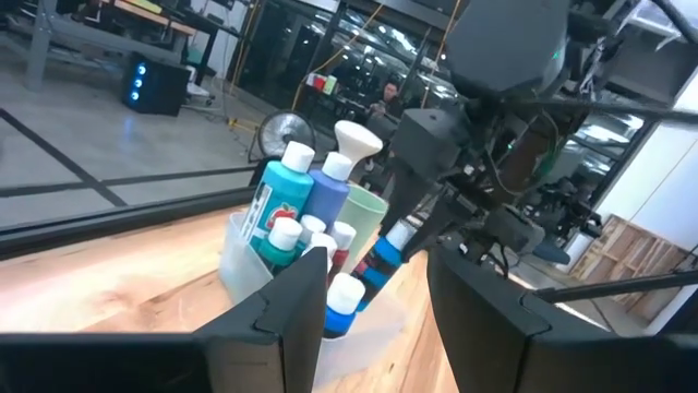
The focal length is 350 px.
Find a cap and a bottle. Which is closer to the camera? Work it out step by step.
Cap: at (347, 289), depth: about 28.3 cm
Bottle: at (285, 187), depth: about 33.4 cm
Depths: 28.3 < 33.4
Closer to the camera: cap
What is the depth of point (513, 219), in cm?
28.3
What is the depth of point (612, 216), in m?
4.18
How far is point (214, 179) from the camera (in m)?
2.71
